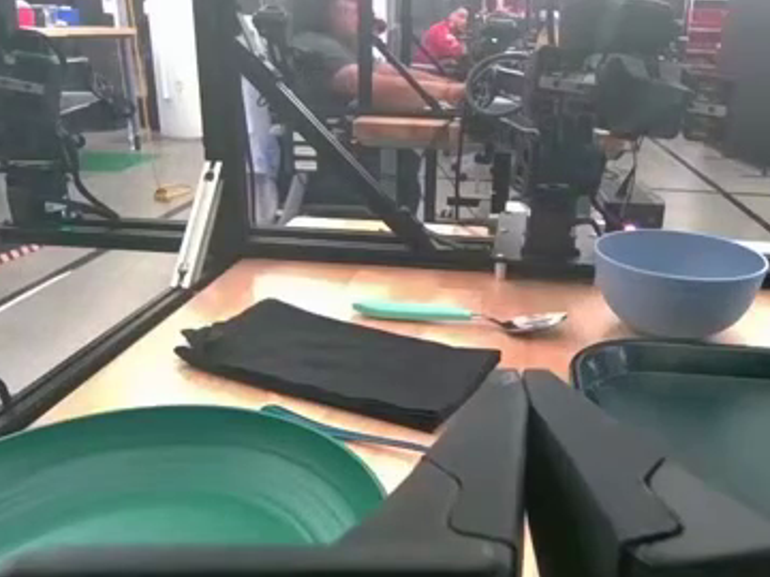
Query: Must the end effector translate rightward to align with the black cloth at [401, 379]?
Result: no
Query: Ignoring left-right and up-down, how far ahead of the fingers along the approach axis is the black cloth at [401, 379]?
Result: I'd say 35.3 cm.
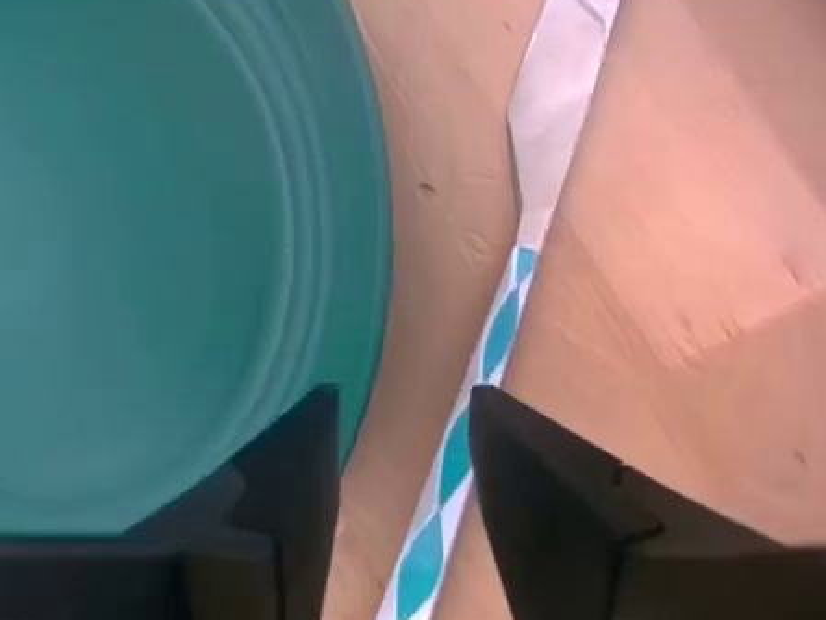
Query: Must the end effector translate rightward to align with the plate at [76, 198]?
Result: no
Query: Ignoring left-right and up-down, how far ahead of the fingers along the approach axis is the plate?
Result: I'd say 8.1 cm.
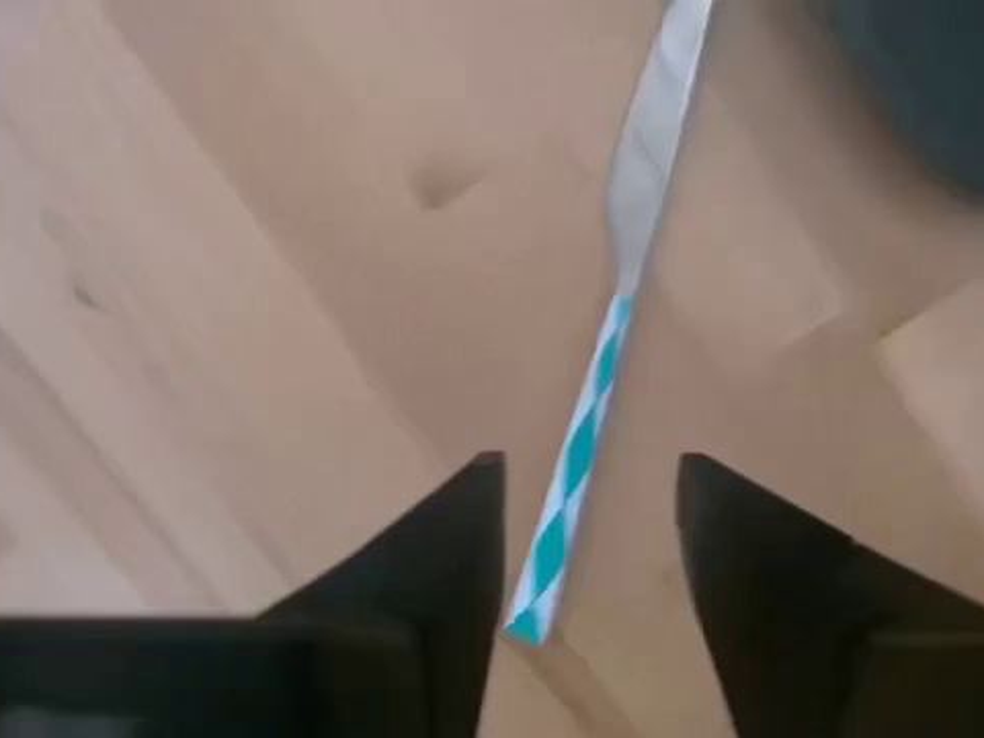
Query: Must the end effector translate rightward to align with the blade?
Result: yes
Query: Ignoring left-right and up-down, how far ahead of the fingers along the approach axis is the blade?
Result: I'd say 12.1 cm.
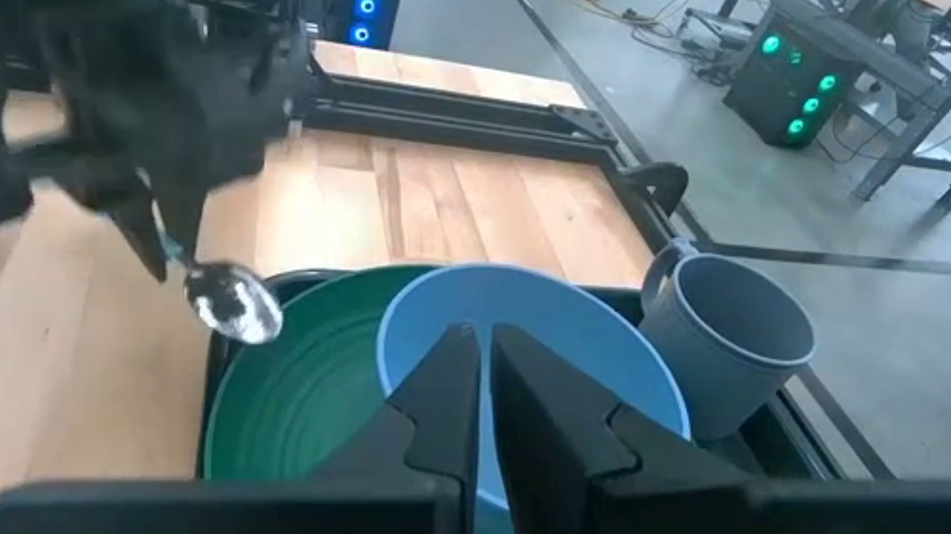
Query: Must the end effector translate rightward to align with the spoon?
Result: no
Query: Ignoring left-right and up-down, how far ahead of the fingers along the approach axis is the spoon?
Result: I'd say 17.8 cm.
